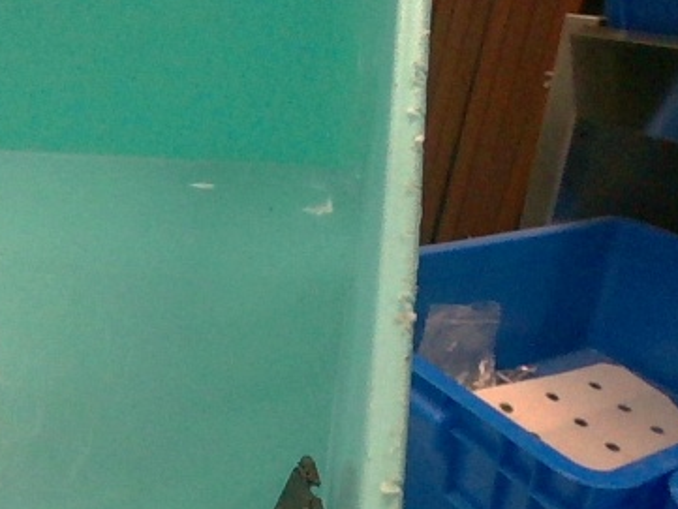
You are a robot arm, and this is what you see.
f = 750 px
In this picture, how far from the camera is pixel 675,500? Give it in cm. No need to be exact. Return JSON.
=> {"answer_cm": 40}
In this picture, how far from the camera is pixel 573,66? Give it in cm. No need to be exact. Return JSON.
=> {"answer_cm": 80}
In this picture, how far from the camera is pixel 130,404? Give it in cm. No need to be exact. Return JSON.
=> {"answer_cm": 18}
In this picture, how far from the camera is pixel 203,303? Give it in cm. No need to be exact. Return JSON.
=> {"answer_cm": 19}
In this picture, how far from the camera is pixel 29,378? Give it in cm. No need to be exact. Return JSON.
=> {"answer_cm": 18}
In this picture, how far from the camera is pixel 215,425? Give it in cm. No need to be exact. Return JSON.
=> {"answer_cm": 18}
